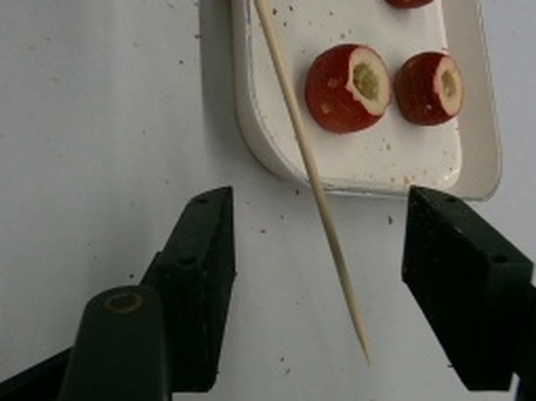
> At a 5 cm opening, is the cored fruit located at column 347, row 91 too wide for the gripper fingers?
no
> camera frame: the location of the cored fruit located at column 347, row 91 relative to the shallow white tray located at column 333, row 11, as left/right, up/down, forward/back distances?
right 0.1 cm, down 4.0 cm, back 3.2 cm
